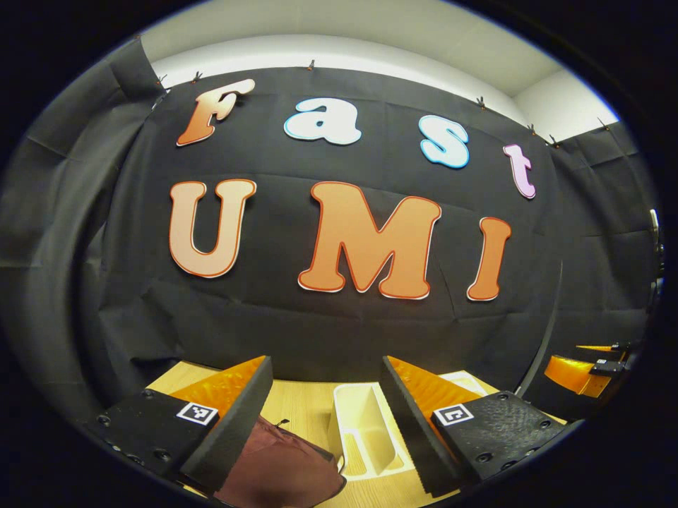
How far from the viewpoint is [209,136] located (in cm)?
51.6

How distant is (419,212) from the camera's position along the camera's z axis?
56.5 centimetres

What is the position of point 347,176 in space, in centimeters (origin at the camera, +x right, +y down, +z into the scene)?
(2.3, -22.9, 55.2)

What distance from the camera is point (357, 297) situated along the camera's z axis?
1.906 feet

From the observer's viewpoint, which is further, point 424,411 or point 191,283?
point 191,283

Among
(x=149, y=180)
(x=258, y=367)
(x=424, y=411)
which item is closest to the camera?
(x=424, y=411)

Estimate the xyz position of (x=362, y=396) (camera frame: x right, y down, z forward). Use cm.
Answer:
(5.9, 35.6, 40.5)

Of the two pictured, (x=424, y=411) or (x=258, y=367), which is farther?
(x=258, y=367)

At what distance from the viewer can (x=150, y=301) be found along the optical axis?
516mm

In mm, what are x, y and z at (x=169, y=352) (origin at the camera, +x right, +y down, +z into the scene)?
(-562, 374, 526)

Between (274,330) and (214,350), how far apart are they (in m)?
0.23

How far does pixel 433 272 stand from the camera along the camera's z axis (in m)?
0.60

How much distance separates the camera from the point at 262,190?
53.3 centimetres

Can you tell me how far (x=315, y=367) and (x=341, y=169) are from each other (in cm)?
65.3

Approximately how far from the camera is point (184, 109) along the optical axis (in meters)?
0.49

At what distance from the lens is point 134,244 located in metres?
0.51

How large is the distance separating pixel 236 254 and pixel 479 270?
0.71 m

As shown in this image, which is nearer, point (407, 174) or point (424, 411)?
point (424, 411)

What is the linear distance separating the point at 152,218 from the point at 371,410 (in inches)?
33.62

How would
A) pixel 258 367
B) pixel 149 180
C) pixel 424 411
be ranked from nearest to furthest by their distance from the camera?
pixel 424 411
pixel 258 367
pixel 149 180

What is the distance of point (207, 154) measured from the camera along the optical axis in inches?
20.66

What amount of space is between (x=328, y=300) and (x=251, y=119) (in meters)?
0.64

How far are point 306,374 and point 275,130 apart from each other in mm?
835
